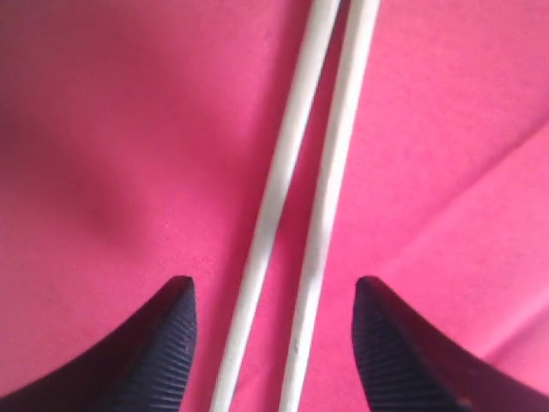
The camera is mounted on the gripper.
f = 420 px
distance from camera to the spot at (487,88) (inches)? Reply in plain English.
Measured from the camera, the spot at (487,88) is 4.6 inches away.

What is the distance between the camera and the spot at (432,251) (inches)? Reply in plain English.
The depth of the spot at (432,251) is 5.3 inches.

If I drew a straight line from the chopsticks near (330,171) to the spot at (379,166), how long would it be (inches)? Reply in plain English.
Taking depth into account, the chopsticks near (330,171) and the spot at (379,166) are 0.6 inches apart.

How far does the camera sit from the chopsticks near (330,171) (inches)? Reply in plain English.
The distance between the lens and the chopsticks near (330,171) is 4.8 inches.

What's the camera's distance to the spot at (338,175) (inches)? Reply in plain English.
The image puts the spot at (338,175) at a depth of 4.9 inches.

